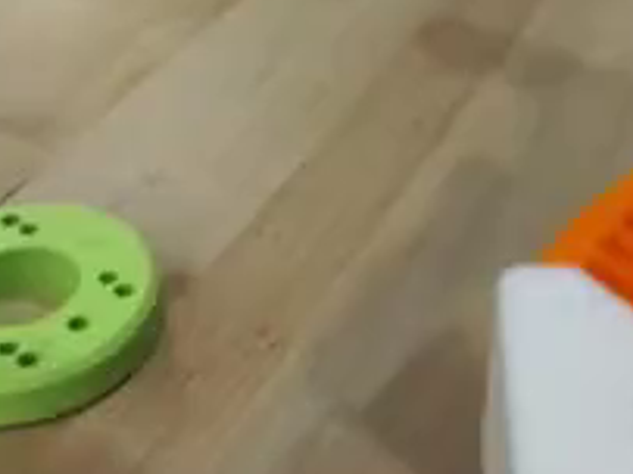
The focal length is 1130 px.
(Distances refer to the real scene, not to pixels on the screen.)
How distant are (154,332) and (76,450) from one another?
0.05m

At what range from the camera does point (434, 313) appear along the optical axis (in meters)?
0.40

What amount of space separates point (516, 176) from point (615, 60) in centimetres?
10.5

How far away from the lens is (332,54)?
1.734 feet

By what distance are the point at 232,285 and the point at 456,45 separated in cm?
18.8

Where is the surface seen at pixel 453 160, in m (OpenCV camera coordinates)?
(0.057, -0.031, 0.463)

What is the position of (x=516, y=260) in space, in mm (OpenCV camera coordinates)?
(74, 9, 417)

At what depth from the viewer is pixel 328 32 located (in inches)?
21.39

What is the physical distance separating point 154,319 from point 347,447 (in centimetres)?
7.9

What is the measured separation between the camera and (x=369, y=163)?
0.47 m

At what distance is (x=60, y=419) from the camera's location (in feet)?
1.21

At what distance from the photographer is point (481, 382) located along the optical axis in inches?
14.68

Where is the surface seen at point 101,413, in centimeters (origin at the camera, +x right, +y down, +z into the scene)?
(-6.6, 5.4, 37.1)

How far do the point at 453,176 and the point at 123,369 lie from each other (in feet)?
0.51

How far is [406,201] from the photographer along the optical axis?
0.45 m

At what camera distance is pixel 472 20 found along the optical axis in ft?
1.81

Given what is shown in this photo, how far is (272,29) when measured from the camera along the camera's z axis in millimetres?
547
